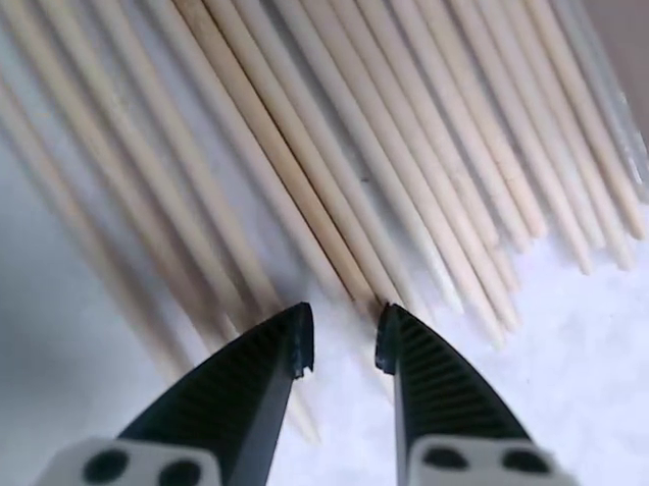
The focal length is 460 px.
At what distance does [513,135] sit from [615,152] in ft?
0.107

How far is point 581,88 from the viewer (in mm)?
134

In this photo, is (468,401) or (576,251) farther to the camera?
(576,251)

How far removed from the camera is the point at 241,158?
0.407 feet

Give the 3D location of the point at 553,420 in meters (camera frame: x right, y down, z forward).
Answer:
(0.082, 0.064, 0.170)

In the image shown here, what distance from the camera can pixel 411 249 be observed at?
0.463 ft

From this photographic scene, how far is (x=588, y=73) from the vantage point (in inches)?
5.30

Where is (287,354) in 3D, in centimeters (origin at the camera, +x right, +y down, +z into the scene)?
(-0.9, 2.7, 11.3)

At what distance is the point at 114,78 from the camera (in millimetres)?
112

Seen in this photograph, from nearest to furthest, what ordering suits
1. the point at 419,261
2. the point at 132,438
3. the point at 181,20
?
1. the point at 132,438
2. the point at 181,20
3. the point at 419,261

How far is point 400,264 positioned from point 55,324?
9.6cm

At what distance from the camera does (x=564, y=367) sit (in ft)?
0.543

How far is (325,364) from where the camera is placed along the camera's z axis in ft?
0.463

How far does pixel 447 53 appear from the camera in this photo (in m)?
0.128

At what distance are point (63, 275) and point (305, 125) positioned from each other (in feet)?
0.243

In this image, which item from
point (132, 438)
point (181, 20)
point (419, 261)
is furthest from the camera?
point (419, 261)

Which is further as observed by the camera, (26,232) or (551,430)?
(551,430)

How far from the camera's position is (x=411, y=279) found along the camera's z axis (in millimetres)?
143

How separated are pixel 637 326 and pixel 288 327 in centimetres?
13.4

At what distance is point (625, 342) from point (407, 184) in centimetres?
10.7

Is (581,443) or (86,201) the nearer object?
(86,201)

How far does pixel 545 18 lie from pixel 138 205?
12.1cm

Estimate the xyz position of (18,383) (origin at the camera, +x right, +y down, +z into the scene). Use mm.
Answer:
(-80, 37, 121)
